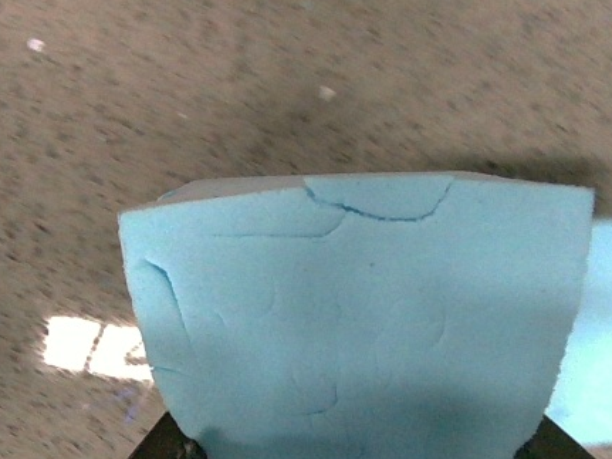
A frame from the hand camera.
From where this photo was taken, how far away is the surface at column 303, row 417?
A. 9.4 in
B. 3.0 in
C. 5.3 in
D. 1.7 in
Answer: B.
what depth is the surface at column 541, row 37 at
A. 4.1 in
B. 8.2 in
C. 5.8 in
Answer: B.
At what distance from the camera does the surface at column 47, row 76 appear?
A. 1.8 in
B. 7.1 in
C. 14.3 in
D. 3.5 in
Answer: B.
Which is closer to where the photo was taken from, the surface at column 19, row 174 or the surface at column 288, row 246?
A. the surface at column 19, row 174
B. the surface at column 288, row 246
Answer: B.
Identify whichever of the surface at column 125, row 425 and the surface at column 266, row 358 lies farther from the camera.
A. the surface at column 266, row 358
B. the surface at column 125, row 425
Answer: B.
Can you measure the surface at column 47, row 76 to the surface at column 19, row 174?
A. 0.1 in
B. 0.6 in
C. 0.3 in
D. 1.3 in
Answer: D.
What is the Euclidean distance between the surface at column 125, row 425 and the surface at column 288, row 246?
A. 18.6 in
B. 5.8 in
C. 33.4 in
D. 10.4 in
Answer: B.
